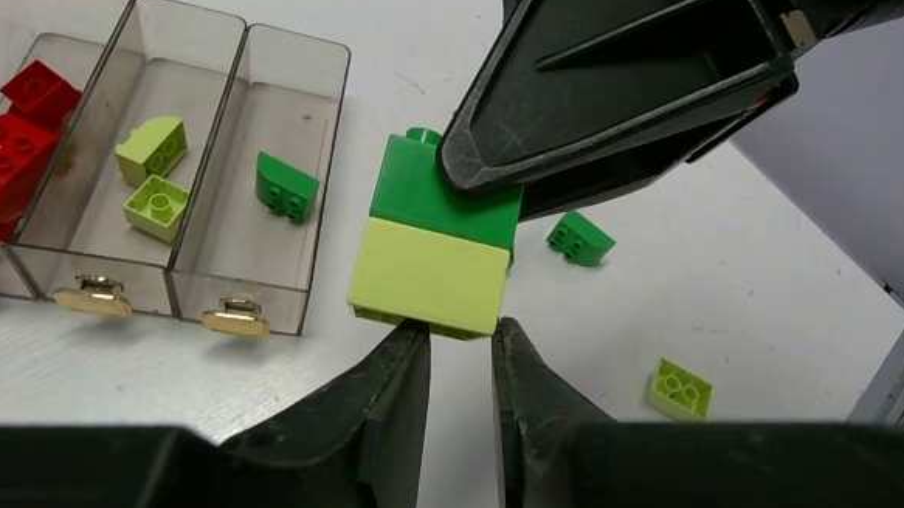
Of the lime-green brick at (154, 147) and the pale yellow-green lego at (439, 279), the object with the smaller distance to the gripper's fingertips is the pale yellow-green lego.
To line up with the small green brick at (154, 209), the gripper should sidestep left.
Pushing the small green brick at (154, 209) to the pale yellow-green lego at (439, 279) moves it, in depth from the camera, closer
